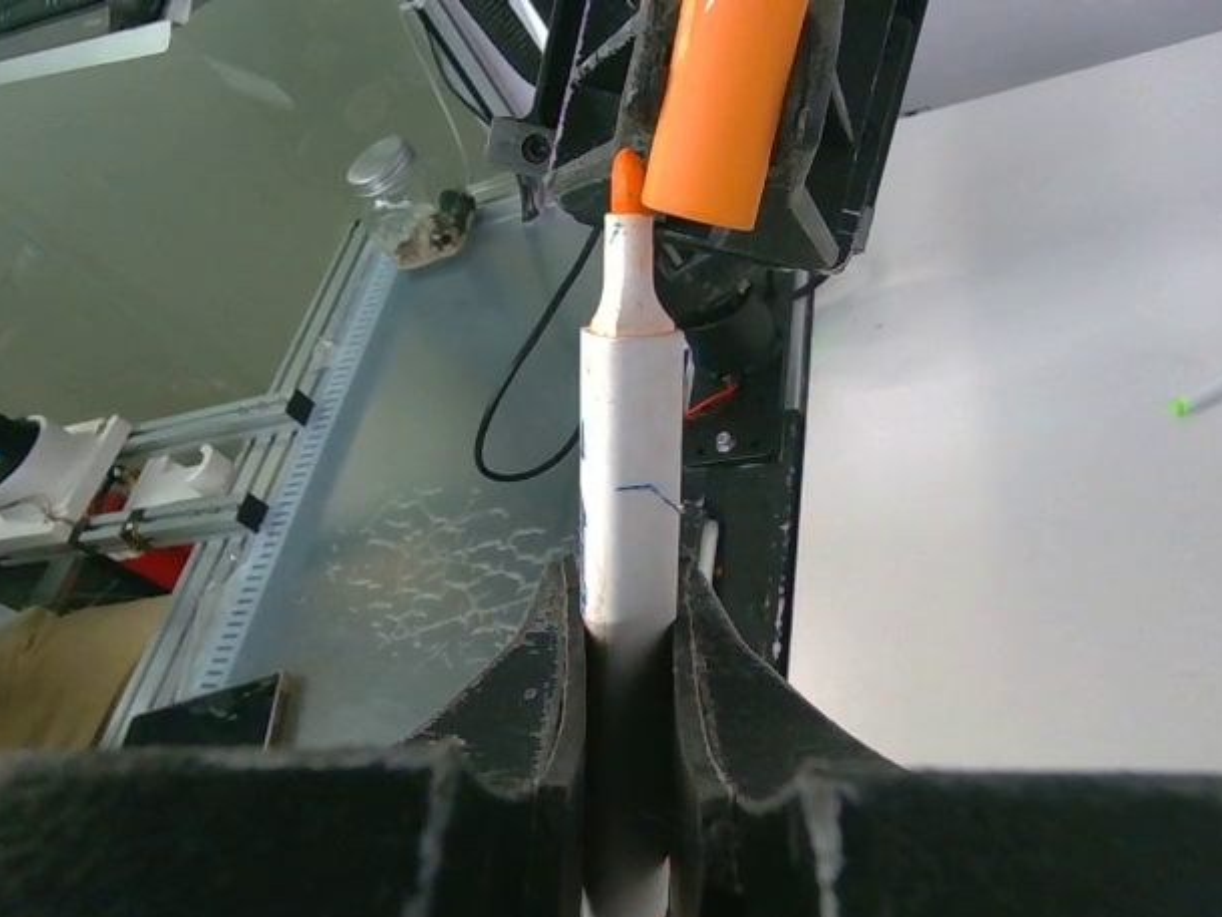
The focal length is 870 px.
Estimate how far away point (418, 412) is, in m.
0.783
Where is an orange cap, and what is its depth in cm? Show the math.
Location: (735, 39)
Opposite edges: (667, 90), (778, 117)
Size in the image = √((778 - 667)² + (117 - 90)²) = 114 px
Actual size ≈ 1.2 cm
Distance from the camera = focal length × actual size / size in the image = 870 × 1.2 / 114 = 9.2 cm
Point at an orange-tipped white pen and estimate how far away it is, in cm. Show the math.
Location: (629, 340)
Opposite edges: (580, 556), (677, 556)
Size in the image = 677 - 580 = 97 px
Actual size ≈ 1.2 cm
Distance from the camera = focal length × actual size / size in the image = 870 × 1.2 / 97 = 10.8 cm
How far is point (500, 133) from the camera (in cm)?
17.5
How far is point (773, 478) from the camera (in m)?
0.573
